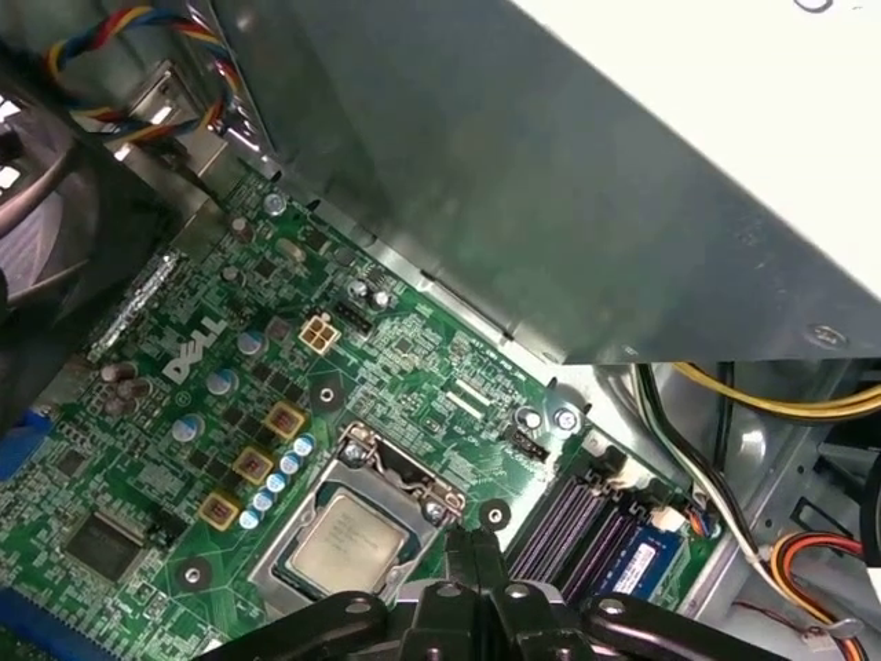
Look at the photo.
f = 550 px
**Please say whether the green motherboard located at <277, 338> appears left or right of the chip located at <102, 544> in the photo.**
Right.

**I need the image direction: is the green motherboard located at <277, 338> up or down from the chip in this shot?**
Up.

**Is the chip thinner than 0.98 cm in width?**
Nope.

